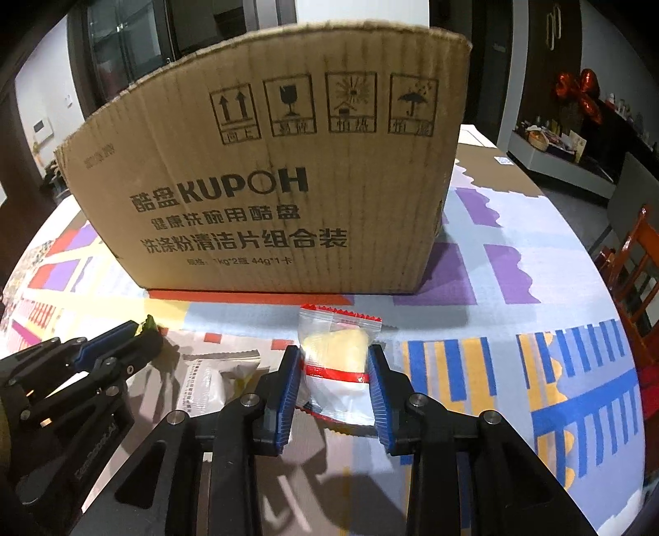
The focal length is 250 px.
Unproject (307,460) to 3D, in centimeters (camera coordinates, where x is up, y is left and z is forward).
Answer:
(-9.2, 1.3, 10.9)

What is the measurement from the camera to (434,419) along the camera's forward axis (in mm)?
66

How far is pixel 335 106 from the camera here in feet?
0.237

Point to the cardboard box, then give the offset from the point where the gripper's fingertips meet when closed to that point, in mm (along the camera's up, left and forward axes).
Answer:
(264, 177), offset (81, 30, -32)

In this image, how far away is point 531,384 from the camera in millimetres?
118

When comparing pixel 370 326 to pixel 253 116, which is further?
pixel 370 326

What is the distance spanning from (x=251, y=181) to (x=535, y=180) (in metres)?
2.452

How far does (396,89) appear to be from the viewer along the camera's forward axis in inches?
2.56

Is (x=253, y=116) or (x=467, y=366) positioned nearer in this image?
(x=253, y=116)

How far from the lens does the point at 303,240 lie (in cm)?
12.8

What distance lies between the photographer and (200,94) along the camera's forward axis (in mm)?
65

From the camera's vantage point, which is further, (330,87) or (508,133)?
(508,133)

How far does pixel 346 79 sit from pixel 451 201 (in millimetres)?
205

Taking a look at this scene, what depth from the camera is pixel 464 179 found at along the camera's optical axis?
0.861 ft

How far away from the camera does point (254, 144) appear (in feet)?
0.279

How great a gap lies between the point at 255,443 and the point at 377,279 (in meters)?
0.114

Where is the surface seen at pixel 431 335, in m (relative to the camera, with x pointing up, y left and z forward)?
(-0.032, -0.061, 0.148)

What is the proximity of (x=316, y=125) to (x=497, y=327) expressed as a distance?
161 mm
